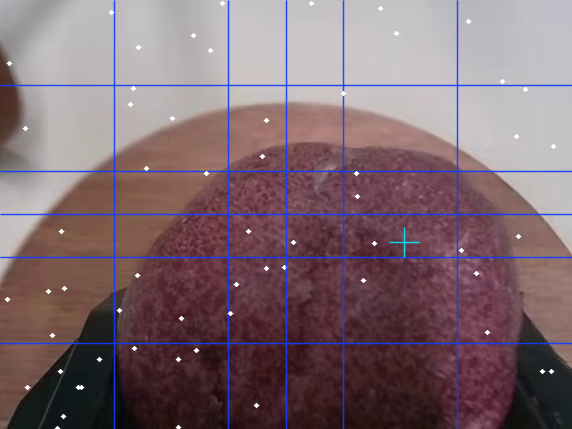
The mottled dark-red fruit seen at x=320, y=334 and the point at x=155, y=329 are 2.0 cm apart.
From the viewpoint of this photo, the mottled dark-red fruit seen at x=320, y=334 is 5.7 cm away.
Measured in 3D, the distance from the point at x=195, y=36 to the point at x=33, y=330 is 11.6 cm.
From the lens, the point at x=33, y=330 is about 11.7 cm away.
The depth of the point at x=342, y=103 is 16.1 cm.
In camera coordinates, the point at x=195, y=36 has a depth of 18.1 cm.
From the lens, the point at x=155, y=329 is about 6.0 cm away.
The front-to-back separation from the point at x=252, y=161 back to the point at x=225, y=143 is 7.4 cm.
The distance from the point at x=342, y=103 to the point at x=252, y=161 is 9.8 cm.
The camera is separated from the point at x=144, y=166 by 14.2 cm.
